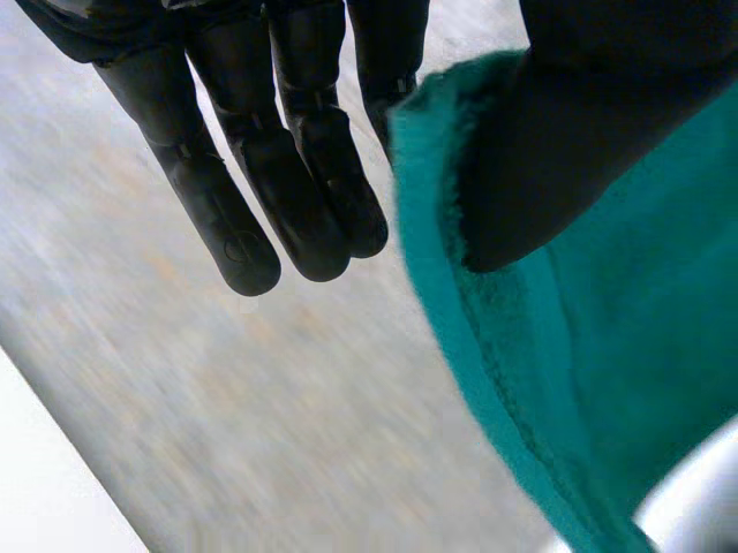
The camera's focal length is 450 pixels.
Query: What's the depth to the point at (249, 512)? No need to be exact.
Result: 0.55 m
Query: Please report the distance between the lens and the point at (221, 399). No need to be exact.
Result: 0.58 m
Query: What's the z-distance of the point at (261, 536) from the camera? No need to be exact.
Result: 0.54 m
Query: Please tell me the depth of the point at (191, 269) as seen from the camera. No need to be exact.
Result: 0.61 m
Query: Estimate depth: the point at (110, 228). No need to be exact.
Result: 0.63 m
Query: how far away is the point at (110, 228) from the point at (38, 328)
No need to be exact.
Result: 0.16 m
